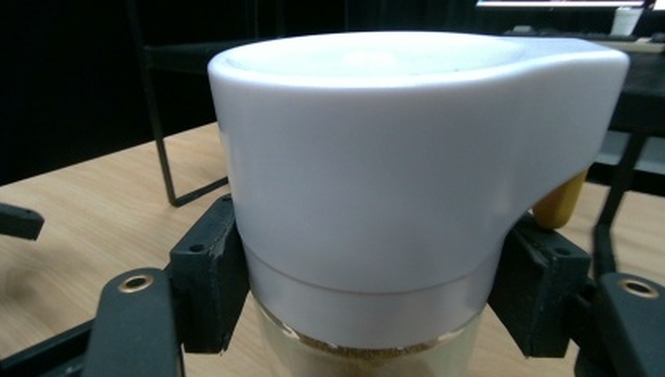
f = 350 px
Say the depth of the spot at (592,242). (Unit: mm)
259

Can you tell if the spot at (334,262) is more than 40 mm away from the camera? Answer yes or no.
Yes

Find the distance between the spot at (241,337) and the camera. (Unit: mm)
182

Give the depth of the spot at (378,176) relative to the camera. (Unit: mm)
54

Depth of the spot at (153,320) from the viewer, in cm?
5.9

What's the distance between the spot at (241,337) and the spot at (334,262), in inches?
5.7

